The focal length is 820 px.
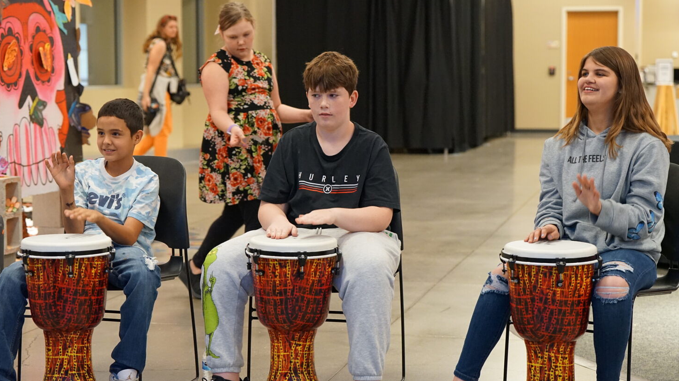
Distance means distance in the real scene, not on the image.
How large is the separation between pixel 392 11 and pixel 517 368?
27.4ft

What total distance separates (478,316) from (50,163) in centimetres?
261

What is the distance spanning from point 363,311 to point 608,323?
2.18ft

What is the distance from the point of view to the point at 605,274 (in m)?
2.27

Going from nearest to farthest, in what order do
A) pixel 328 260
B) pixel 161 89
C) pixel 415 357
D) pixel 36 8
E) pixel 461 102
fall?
pixel 328 260
pixel 415 357
pixel 36 8
pixel 161 89
pixel 461 102

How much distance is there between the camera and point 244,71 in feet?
11.8

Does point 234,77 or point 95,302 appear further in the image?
point 234,77

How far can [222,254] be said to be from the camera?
7.91 ft

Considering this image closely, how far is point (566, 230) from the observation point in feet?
8.18

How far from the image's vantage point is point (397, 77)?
1086 centimetres

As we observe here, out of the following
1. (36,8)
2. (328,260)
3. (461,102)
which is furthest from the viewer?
(461,102)

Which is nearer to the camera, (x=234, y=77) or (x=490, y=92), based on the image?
(x=234, y=77)

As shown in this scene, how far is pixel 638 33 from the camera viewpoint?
12.9m

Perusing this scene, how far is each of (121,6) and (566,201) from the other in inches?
312

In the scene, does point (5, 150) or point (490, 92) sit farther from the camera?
point (490, 92)

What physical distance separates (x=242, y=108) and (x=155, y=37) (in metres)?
3.82

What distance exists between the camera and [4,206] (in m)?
3.85

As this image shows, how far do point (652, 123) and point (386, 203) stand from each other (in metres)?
0.84

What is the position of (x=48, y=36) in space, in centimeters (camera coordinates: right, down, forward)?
(-155, -82, 437)

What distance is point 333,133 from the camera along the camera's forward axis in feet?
8.54

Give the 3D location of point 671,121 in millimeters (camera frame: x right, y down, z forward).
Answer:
(4305, -892, 10601)

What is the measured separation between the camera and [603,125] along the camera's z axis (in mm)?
2521

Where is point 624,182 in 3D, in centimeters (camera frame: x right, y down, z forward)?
(84, -2, 241)
